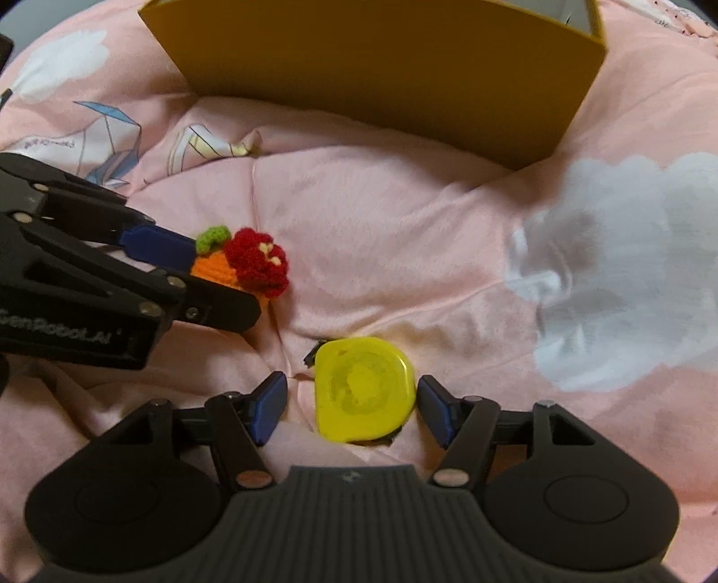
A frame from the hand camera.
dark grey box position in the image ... not found
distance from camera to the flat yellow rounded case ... 13cm
